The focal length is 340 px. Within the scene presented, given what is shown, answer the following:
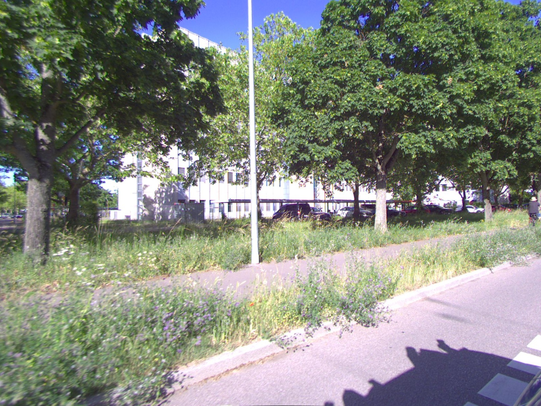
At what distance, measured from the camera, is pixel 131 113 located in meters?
7.90

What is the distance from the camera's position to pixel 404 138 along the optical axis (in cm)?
1058

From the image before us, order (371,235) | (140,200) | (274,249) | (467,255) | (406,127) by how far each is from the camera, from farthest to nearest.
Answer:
(140,200), (406,127), (371,235), (274,249), (467,255)

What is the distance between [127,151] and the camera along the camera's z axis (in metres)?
17.7

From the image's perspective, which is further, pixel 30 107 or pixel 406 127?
pixel 406 127

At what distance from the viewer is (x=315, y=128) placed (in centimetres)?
1115

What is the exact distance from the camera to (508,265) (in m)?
7.72

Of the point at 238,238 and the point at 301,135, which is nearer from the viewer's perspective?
the point at 238,238

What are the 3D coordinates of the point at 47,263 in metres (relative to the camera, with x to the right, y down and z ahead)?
(-4.41, 1.16, 6.88)

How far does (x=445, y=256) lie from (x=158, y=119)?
693 centimetres

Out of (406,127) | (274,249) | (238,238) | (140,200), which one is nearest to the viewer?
(274,249)

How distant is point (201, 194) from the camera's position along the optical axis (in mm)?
50507

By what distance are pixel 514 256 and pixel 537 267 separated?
64 cm

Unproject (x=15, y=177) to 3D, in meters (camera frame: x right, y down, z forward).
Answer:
(-22.53, -2.20, 30.78)

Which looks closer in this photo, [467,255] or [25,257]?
[25,257]

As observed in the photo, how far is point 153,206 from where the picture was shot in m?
50.8

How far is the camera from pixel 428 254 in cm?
720

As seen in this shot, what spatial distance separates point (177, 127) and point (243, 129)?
11.3 m

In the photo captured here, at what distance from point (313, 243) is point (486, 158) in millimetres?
16114

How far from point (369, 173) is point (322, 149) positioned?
27.8 ft

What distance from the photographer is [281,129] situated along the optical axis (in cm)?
1915

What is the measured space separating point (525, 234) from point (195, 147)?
21.7 m

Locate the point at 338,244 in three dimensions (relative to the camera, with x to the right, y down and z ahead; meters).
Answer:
(2.08, 1.20, 10.12)
